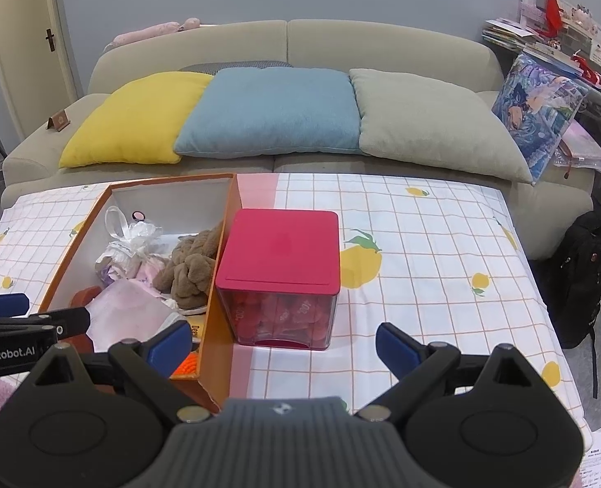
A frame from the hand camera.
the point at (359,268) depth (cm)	43.7
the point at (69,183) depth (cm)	66.0
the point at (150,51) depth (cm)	104.6
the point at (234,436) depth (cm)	4.7
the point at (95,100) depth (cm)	99.0
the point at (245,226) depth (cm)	33.0
